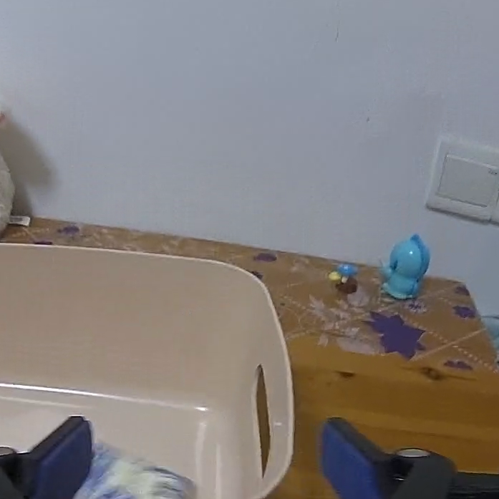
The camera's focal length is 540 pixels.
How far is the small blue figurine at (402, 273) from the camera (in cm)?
59.6
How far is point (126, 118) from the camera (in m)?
0.598
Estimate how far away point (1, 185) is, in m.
0.600
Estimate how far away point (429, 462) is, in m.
0.091
